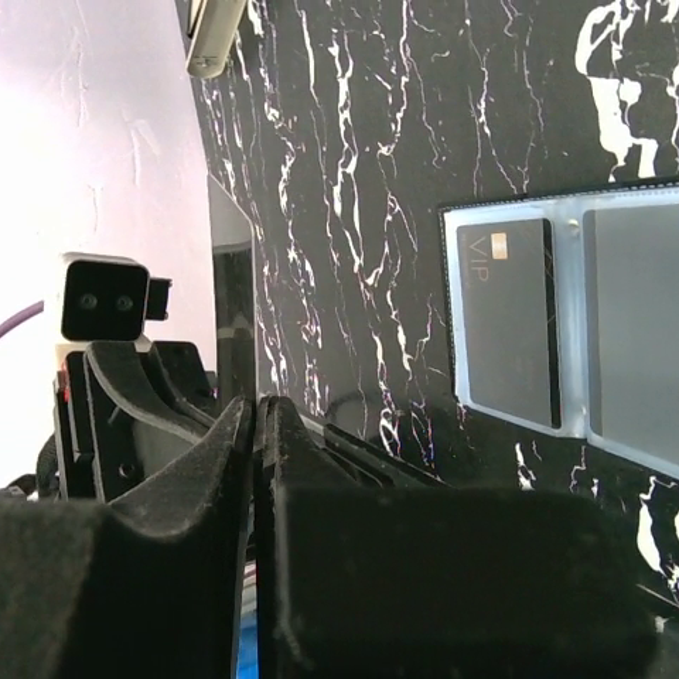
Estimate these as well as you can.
Input: What's the span of the plain grey credit card at (505,255) along its longest direction?
Output: It measures roughly 8.4 cm.
